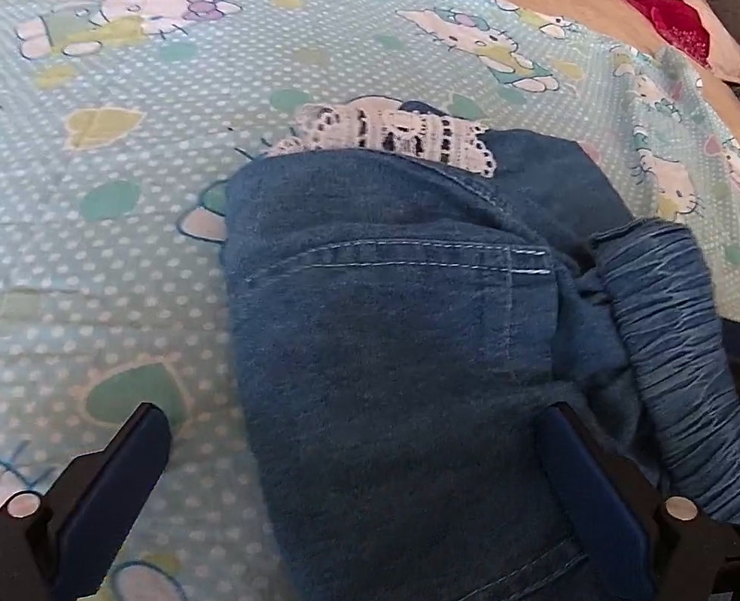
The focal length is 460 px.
Input: How far away from the viewer does the spot at [28, 361] sit?
Output: 107 mm
Input: Is distance camera to the spot at [111, 320] smaller than 300 mm?
Output: yes
Input: The spot at [49, 69]: more than 69 mm from the lens or not?
Output: yes
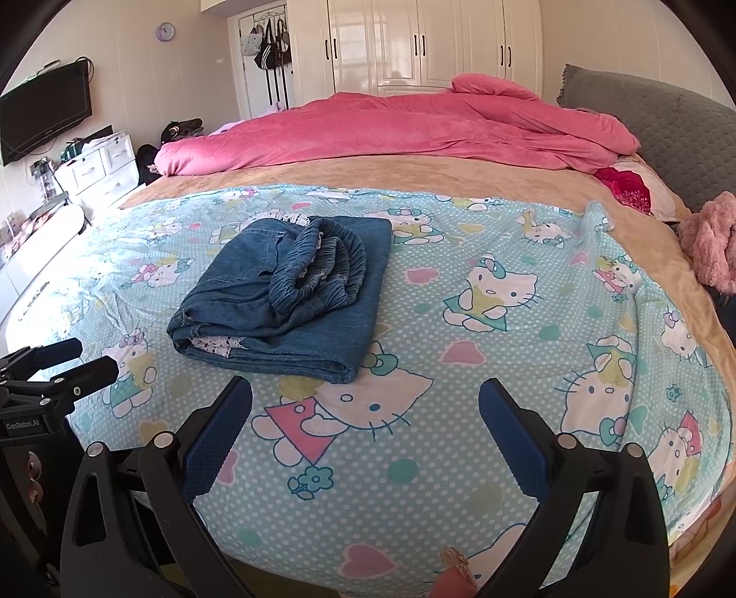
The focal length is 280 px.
Input: How far away from the viewer does the spot at [457, 317] sit?
Output: 246 mm
Input: Is distance camera to the spot at [394, 392] smaller than 100 mm?
Output: no
Input: The spot at [369, 127]: more than 300 mm from the lens or not?
Output: yes
